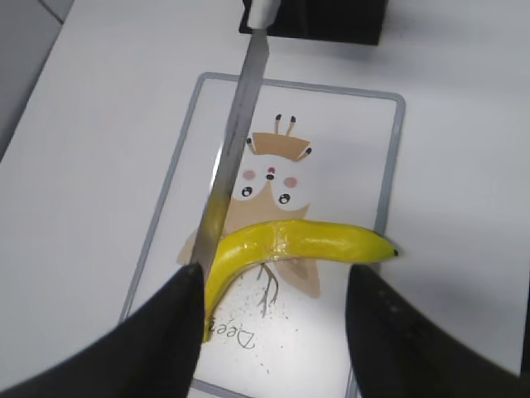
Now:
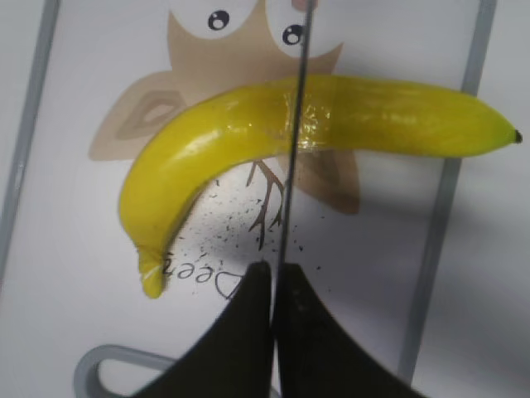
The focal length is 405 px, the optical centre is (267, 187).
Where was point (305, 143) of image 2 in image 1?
[283, 254]
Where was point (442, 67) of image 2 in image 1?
[362, 216]
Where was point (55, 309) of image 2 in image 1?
hidden
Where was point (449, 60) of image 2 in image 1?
[366, 212]
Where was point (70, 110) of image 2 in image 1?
[170, 237]
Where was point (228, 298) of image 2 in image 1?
[244, 347]
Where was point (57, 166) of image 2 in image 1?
[159, 266]
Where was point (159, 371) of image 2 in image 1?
[201, 394]
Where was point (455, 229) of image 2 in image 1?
hidden
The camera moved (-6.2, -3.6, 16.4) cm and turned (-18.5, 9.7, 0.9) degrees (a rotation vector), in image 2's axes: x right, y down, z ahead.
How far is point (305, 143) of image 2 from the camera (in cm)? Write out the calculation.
Same point in image 1: (283, 254)
Lens distortion: small
Without the rotation = (283, 254) rotated by (18.5, -9.7, -0.9) degrees = (214, 122)
Disparity in x = 214 - 305 = -91 px
Pixels from centre = 214 - 267 = -53 px
Depth = (focal length · move right - pixels from centre · move ahead) / disparity = (405 · (-6.2) - (-53) · 16.4) / (-91) = (-2511 - (-869.2)) / (-91) = -1641.8 / (-91) = 18.0 cm
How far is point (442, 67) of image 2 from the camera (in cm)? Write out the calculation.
Same point in image 1: (362, 216)
Lens distortion: small
Without the rotation = (362, 216) rotated by (18.5, -9.7, -0.9) degrees = (292, 83)
Disparity in x = 292 - 442 = -150 px
Pixels from centre = 292 - 267 = 25 px
Depth = (focal length · move right - pixels from centre · move ahead) / disparity = (405 · (-6.2) - 25 · 16.4) / (-150) = (-2511 - 410) / (-150) = -2921 / (-150) = 19.5 cm
